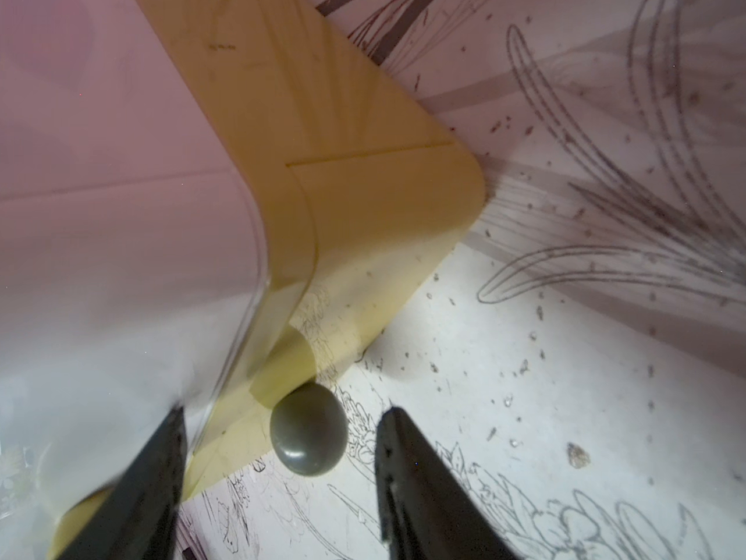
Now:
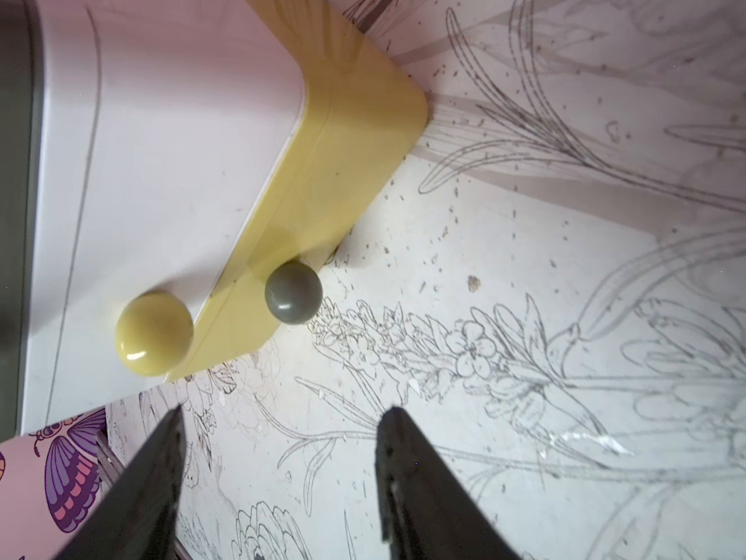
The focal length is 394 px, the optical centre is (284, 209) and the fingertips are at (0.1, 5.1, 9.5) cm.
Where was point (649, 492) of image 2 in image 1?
out of view
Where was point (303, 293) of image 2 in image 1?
[318, 438]
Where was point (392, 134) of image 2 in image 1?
[429, 241]
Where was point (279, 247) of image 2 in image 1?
[287, 368]
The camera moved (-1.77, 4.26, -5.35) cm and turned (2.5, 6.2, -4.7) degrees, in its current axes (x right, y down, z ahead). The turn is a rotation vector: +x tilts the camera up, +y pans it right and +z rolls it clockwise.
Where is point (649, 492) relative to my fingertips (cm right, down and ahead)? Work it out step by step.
Same point in image 1: out of view, so can't triangulate
Depth: about 12.4 cm
Right of the camera: about 11.5 cm
Down from the camera: about 8.4 cm
From the fingertips = (right, down, depth) - fingertips = (11.5, 8.4, 12.4) - (0.1, 5.1, 9.5) = (11.4, 3.3, 2.9) cm
Between the fingers? no
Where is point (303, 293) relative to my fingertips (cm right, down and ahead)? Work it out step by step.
Same point in image 1: (318, 438)
Lens distortion: small
Corrected for the turn = (318, 438) rotated by (-2.5, -6.2, 4.7) degrees = (256, 462)
Disparity in y = 462 - 293 = 169 px
Pixels from centre = 462 - 209 = 253 px
Depth = (focal length * move down - pixels from centre * move ahead) / disparity = (394 * 4.26 - 253 * (-5.35)) / 169 = (1678.44 - (-1353.55)) / 169 = 3031.99 / 169 = 17.9 cm
Right of the camera: about 0.9 cm
Down from the camera: about 3.6 cm
From the fingertips = (right, down, depth) - fingertips = (0.9, 3.6, 17.9) - (0.1, 5.1, 9.5) = (0.8, -1.5, 8.4) cm
Between the fingers? no
